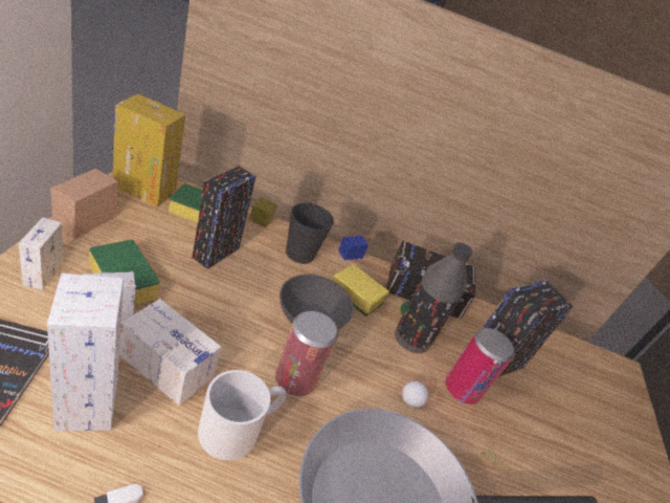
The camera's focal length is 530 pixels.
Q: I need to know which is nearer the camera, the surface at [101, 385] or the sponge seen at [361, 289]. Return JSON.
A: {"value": "surface at [101, 385]"}
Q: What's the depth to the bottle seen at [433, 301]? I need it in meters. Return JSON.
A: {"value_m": 0.855}
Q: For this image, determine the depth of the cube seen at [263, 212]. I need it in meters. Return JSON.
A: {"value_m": 1.057}
